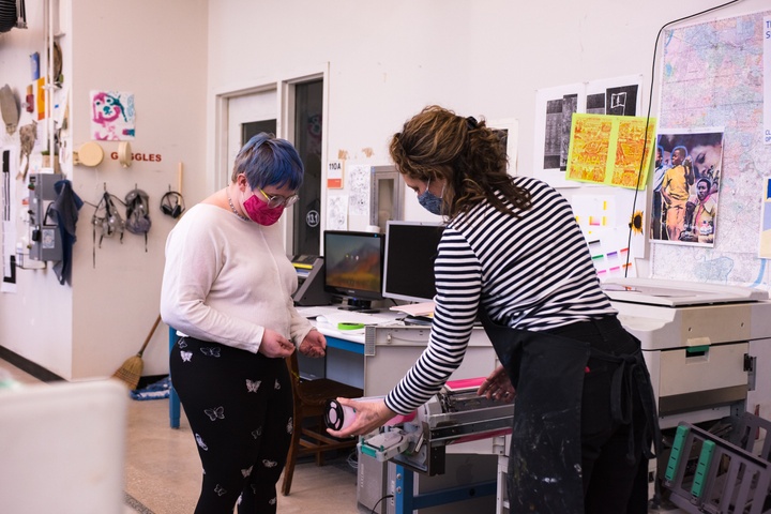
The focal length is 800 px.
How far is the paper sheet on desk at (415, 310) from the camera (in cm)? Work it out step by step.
Endpoints: (390, 309), (434, 309)
True size ≈ 19.0 cm
Apparent size = 434 - 390 = 44 px
Depth = focal length * true size / apparent size = 800 * 19.0 / 44 = 345.5 cm
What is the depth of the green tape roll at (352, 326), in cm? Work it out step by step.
Endpoints: (337, 326), (364, 326)
True size ≈ 11.6 cm
Apparent size = 364 - 337 = 27 px
Depth = focal length * true size / apparent size = 800 * 11.6 / 27 = 343.7 cm
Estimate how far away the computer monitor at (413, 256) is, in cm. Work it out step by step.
Endpoints: (413, 221), (413, 301)
True size ≈ 35.9 cm
Apparent size = 301 - 221 = 80 px
Depth = focal length * true size / apparent size = 800 * 35.9 / 80 = 359.0 cm
